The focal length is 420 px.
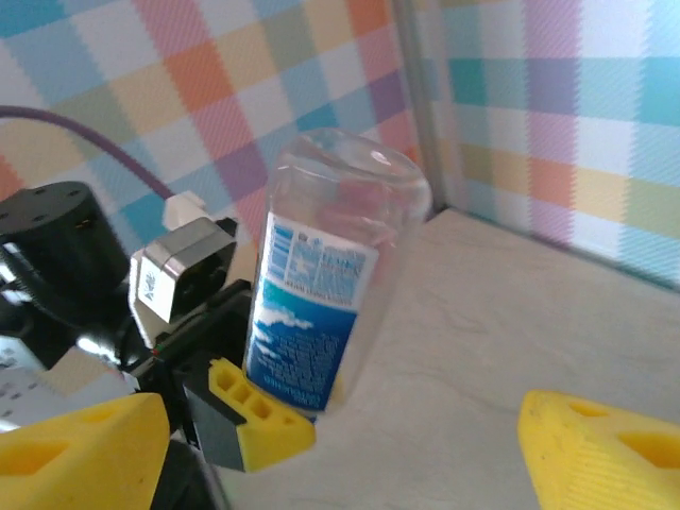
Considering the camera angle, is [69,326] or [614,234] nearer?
[69,326]

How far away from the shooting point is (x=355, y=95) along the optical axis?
832 millimetres

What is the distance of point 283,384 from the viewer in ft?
0.63

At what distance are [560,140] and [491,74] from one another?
169 mm

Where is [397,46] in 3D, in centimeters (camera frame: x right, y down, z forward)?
(12.7, -42.6, 84.0)

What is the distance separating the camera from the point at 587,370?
1.913 ft

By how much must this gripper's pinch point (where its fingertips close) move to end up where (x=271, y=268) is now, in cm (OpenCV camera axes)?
(-2.5, -3.1, 6.5)

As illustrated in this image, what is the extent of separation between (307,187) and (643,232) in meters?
0.72

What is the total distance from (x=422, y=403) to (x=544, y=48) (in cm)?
57.0

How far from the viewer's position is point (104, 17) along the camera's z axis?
22.91 inches

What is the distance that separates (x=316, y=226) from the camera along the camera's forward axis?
0.14 m

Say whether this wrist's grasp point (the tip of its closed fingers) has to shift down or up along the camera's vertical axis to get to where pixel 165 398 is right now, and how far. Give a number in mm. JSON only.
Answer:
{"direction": "down", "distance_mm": 41}

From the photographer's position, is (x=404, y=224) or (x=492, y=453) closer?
(x=404, y=224)

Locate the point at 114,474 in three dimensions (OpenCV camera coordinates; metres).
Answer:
(-0.039, 0.039, 0.073)

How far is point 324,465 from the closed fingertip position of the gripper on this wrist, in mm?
559

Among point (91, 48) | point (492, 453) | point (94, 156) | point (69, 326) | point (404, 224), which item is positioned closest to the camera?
point (404, 224)

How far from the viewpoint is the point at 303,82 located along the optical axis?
30.18 inches

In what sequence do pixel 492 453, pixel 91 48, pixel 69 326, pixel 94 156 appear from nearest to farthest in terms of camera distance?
pixel 69 326 < pixel 492 453 < pixel 91 48 < pixel 94 156

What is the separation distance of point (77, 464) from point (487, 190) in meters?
0.94

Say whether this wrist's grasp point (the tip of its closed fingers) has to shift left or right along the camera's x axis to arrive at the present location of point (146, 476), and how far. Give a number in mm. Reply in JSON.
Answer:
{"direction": "left", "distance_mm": 40}

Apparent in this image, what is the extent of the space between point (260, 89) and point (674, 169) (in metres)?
0.65

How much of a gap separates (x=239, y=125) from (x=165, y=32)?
0.18 meters

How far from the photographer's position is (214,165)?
0.74 metres

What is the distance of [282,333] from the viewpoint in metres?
0.17

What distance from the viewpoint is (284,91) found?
2.474 feet

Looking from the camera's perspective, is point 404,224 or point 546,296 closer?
point 404,224

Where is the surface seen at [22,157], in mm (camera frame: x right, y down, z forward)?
(-447, -141, 592)
